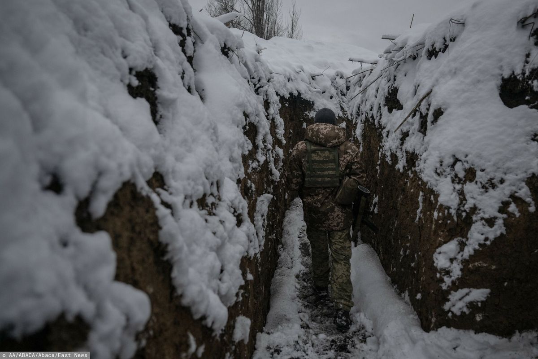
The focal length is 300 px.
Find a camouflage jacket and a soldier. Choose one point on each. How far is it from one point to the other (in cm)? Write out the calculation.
Camouflage jacket: at (325, 196), depth ≈ 241.0 cm
Soldier: at (323, 208), depth ≈ 238.9 cm
Gap across the image ≈ 9.5 cm
Depth gap = 241.0 - 238.9 = 2.1 cm
Distance = √(gap across the image² + depth gap²) = √(9.5² + 2.1²) = 9.7 cm
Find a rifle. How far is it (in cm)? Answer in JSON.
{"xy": [362, 215], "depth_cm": 246.3}
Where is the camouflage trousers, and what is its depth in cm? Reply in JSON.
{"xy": [336, 264], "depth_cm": 239.8}
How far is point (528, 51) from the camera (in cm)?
167.6
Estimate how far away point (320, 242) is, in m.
2.52
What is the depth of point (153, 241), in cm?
109.3
